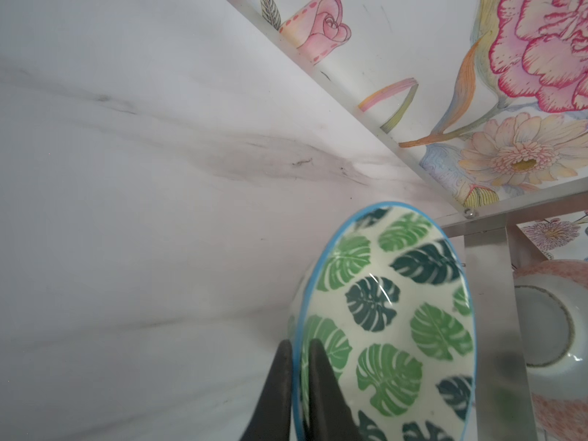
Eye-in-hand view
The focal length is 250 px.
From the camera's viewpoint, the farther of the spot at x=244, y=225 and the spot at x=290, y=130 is the spot at x=290, y=130.
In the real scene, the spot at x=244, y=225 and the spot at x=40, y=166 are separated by 9cm, point to point.
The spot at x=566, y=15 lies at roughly 18cm from the camera.
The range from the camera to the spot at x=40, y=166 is 10cm.
